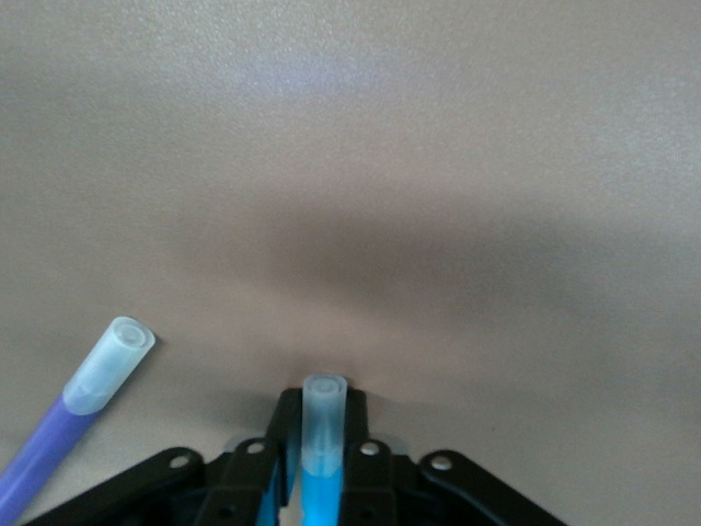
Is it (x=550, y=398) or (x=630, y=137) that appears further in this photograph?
(x=550, y=398)

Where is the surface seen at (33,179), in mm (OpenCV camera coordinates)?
(-104, -28, 136)

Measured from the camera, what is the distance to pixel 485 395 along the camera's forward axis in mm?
155

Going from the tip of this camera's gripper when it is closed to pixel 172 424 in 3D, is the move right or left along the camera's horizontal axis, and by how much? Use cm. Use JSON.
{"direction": "left", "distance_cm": 5.9}

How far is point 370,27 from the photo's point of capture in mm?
121

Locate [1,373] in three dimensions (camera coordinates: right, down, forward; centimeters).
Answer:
(-13.2, 4.1, 15.7)

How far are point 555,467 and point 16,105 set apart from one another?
225 mm

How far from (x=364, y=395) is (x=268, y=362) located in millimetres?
36

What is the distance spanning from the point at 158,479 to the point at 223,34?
0.400 ft

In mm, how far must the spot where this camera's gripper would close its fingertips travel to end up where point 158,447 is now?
67

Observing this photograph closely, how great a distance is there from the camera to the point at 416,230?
13.8 cm

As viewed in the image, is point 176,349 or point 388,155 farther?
point 176,349

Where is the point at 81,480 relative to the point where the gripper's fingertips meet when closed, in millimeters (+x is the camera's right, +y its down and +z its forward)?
(-100, 28, 7)

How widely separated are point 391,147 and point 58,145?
0.345 feet

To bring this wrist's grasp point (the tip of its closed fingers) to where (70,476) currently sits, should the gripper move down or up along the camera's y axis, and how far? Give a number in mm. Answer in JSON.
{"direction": "down", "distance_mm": 26}

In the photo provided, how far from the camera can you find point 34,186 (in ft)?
0.450

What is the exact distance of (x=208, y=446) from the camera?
0.165m

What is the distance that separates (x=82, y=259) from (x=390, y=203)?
0.348 feet

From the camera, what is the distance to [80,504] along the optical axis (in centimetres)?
9.5

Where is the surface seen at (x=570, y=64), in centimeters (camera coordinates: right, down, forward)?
(6.3, -5.8, 12.2)

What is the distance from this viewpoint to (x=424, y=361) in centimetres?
15.1

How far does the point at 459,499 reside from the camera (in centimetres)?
9.8

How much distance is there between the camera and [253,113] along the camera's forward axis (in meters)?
0.129

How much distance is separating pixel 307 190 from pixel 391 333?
5.7 cm
